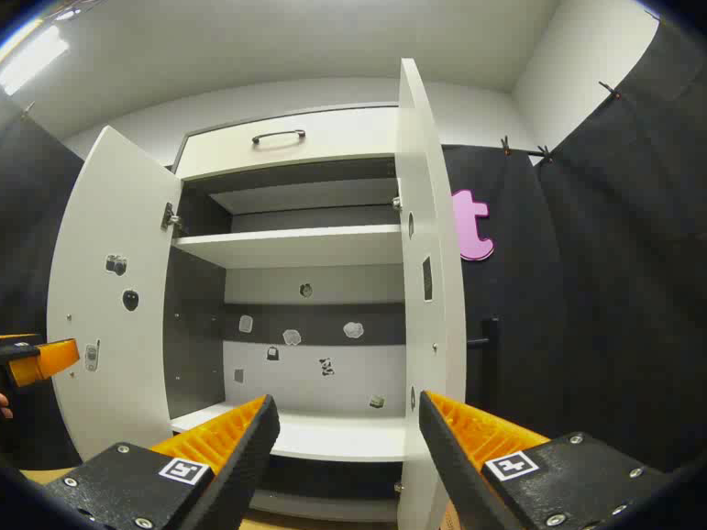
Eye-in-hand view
<question>Range to pixel (x=491, y=259)? Round it. Reply in plain English.</question>
<answer>It's roughly 61 centimeters from the lens.</answer>
<question>100 centimeters: is pixel (x=469, y=125) farther than that from the camera?</question>
<answer>yes</answer>
<question>Distance between pixel (x=526, y=304) and pixel (x=469, y=125) please
Round it. Reply in plain English.</question>
<answer>Close to 178 centimeters.</answer>
<question>What depth does the camera see pixel (x=202, y=90) at? Round it. Reply in plain English.</question>
<answer>180 centimeters, roughly.</answer>
<question>How far does pixel (x=462, y=174) lie from the point of view of this shot? Round it. Reply in plain English.</question>
<answer>Its depth is about 67 centimeters.</answer>
<question>How far does pixel (x=384, y=140) lie from the point of view of this shot? Round it. Reply in plain English.</question>
<answer>Roughly 51 centimeters.</answer>
<question>Compare the depth of pixel (x=526, y=304) and pixel (x=185, y=374). Which is farther? Reply in plain English.</question>
<answer>My answer is pixel (x=526, y=304).</answer>
